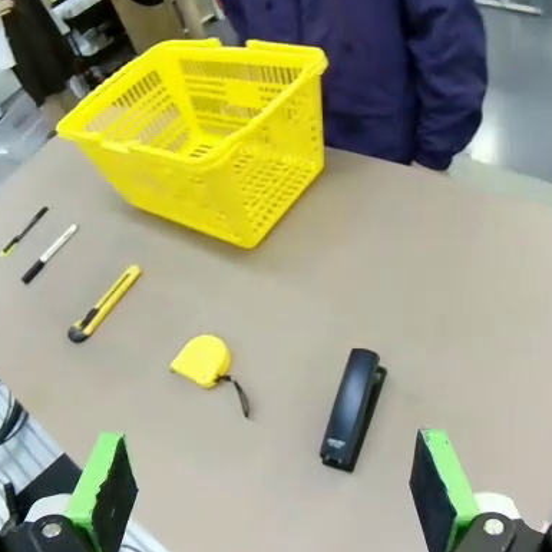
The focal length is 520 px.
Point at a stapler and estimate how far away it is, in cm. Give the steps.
Position in the image: (353, 407)
Edges: (334, 466), (372, 352)
Apparent span = √((372 − 334)² + (466 − 352)²) = 120 px
Real span ≈ 11.8 cm
Depth = focal length × real span ÷ apparent span = 520 × 11.8 ÷ 120 = 51.1 cm
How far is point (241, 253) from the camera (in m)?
0.715
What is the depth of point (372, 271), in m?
0.634
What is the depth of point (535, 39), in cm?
252.0
